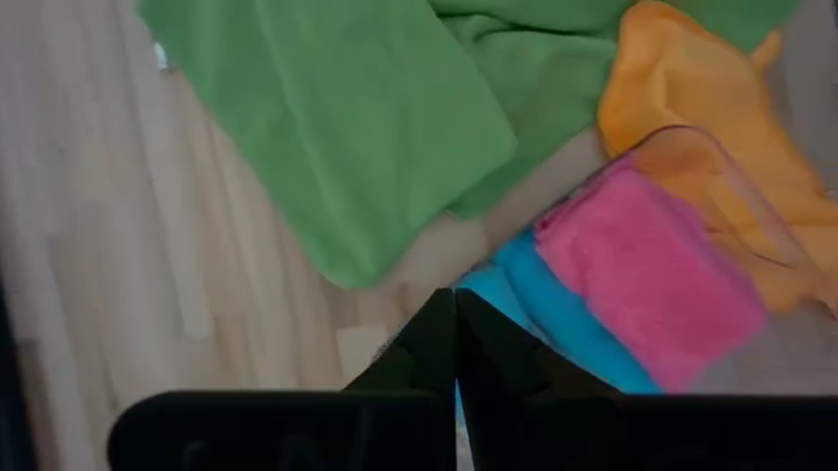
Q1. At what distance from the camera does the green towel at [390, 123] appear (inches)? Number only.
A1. 12.6

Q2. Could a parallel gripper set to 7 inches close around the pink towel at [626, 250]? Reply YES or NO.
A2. YES

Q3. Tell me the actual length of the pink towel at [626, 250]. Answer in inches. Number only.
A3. 5.4

